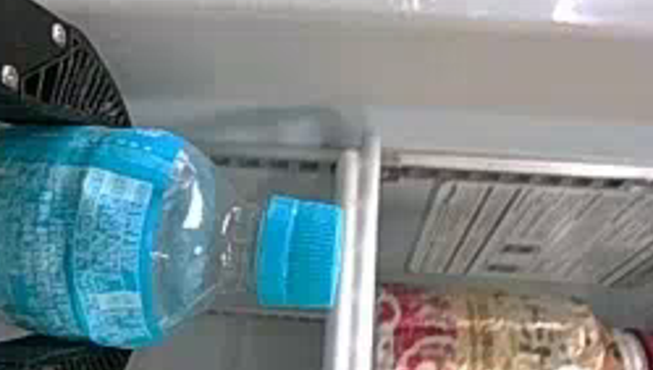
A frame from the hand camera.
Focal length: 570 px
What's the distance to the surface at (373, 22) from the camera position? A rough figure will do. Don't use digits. one hundred ninety-five millimetres
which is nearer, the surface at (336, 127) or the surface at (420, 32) the surface at (420, 32)
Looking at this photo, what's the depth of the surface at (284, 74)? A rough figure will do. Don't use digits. two hundred twenty-one millimetres
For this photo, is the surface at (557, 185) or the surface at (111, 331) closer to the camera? the surface at (111, 331)
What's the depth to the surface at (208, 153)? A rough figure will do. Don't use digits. two hundred sixty-six millimetres
